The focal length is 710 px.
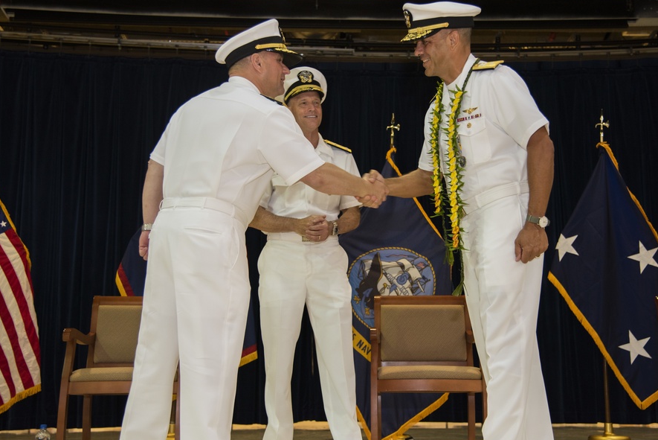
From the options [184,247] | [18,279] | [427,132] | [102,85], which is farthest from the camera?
[102,85]

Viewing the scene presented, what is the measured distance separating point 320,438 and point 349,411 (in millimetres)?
1953

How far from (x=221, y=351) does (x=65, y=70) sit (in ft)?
15.0

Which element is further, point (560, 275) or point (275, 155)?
point (560, 275)

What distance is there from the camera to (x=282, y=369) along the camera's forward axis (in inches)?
151

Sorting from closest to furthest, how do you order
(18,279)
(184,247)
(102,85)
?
1. (184,247)
2. (18,279)
3. (102,85)

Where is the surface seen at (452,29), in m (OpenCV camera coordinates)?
(0.53, -0.82, 3.09)

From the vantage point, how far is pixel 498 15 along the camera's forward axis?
5.80 meters

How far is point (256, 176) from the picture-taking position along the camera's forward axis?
9.17 feet

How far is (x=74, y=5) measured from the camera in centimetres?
565

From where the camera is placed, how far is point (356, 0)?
231 inches

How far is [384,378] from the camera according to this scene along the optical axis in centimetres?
430

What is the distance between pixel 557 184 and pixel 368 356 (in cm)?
241

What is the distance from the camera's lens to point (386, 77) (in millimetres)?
6595

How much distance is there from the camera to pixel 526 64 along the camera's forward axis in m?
6.60

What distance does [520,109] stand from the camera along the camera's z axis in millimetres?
2791

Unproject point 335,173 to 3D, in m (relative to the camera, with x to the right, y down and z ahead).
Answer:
(0.03, -0.19, 2.94)

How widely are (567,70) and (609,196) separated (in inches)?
58.8

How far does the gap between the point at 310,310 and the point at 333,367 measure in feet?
1.12

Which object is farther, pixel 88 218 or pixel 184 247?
pixel 88 218

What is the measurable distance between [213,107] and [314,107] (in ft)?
5.06

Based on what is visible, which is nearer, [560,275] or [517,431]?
[517,431]

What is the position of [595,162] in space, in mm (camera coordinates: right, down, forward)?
(2437, -523, 6485)
